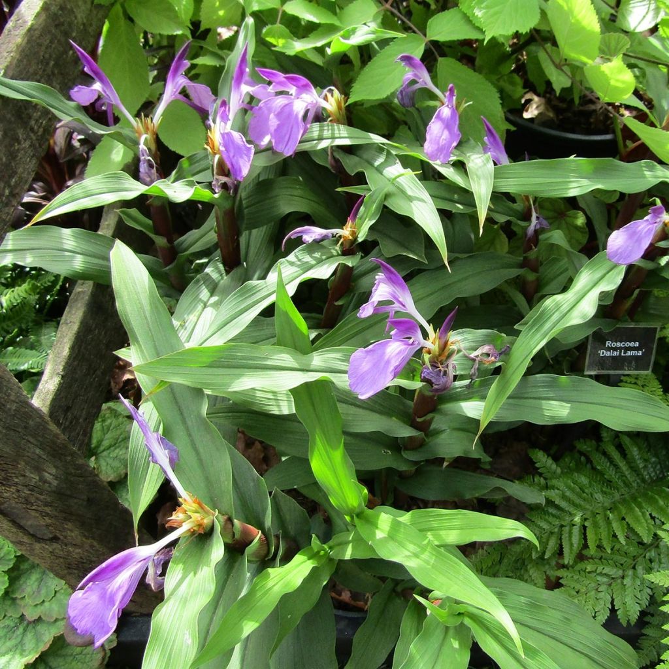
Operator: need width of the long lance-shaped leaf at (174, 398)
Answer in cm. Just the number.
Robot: 3.8
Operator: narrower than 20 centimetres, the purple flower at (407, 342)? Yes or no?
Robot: yes
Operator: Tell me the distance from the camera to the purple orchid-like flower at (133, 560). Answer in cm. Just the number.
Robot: 53.8
